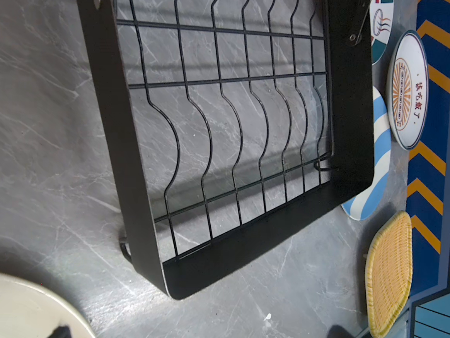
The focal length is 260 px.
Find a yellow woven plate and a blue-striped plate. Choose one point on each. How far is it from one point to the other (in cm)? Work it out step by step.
Yellow woven plate: at (389, 254), depth ~ 48.2 cm
Blue-striped plate: at (361, 206), depth ~ 43.5 cm
Gap across the image ~ 11.8 cm
Depth gap = 48.2 - 43.5 = 4.7 cm
Distance = sqrt(gap across the image**2 + depth gap**2) = sqrt(11.8**2 + 4.7**2) = 12.7 cm
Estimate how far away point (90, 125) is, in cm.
18.4
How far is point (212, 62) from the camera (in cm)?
23.4
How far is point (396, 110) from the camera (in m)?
0.49
